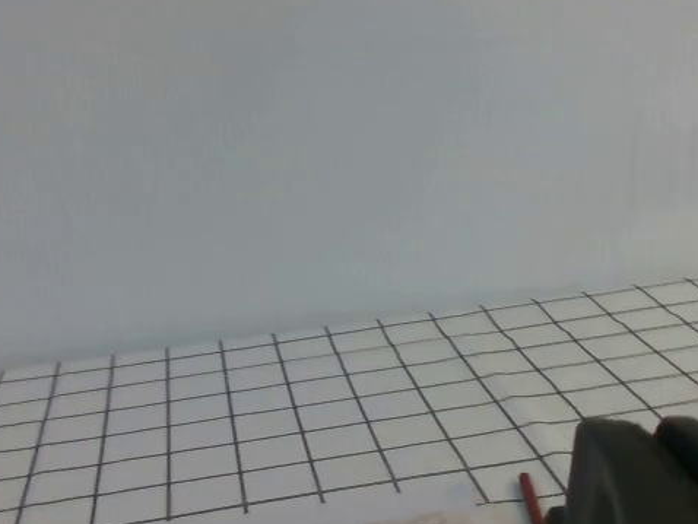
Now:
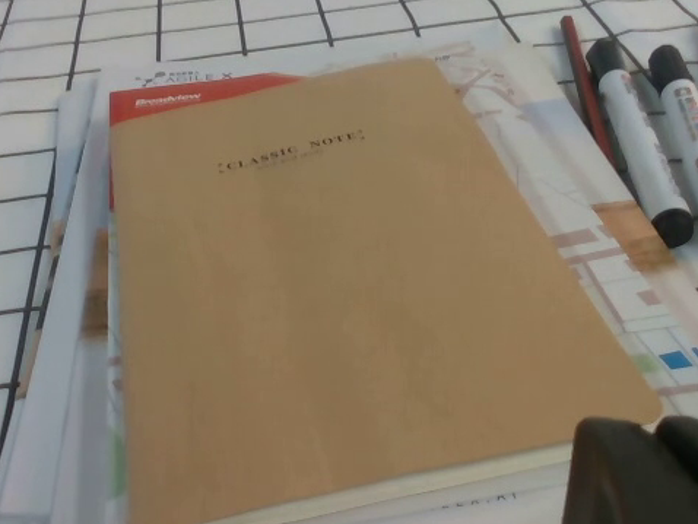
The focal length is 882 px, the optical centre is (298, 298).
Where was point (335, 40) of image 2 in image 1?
[324, 492]
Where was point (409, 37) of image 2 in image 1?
[389, 491]
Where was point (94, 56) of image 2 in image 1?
[111, 510]
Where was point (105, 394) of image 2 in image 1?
out of view
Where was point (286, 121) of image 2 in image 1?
out of view
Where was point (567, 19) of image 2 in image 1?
[524, 476]
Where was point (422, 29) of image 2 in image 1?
[400, 482]
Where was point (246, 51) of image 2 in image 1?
[246, 505]
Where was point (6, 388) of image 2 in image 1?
out of view
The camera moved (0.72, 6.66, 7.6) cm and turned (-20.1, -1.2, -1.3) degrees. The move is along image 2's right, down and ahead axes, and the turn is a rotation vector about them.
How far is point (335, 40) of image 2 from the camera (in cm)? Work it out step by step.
In image 1: (324, 492)
Lens distortion: small
With the camera's turn undone = (324, 492) rotated by (20.1, 1.2, 1.3) degrees = (341, 180)
Disparity in y = 180 - 40 = 140 px
Pixels from centre = 180 - 298 = -118 px
Depth = (focal length * move down - pixels from centre * move ahead) / disparity = (882 * 6.66 - (-118) * 7.6) / 140 = (5874.12 - (-896.8)) / 140 = 6770.92 / 140 = 48.4 cm
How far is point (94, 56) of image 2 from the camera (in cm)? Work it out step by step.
In image 1: (111, 510)
Lens distortion: small
With the camera's turn undone = (111, 510) rotated by (20.1, 1.2, 1.3) degrees = (133, 192)
Disparity in y = 192 - 56 = 136 px
Pixels from centre = 192 - 298 = -106 px
Depth = (focal length * move down - pixels from centre * move ahead) / disparity = (882 * 6.66 - (-106) * 7.6) / 136 = (5874.12 - (-805.6)) / 136 = 6679.72 / 136 = 49.1 cm
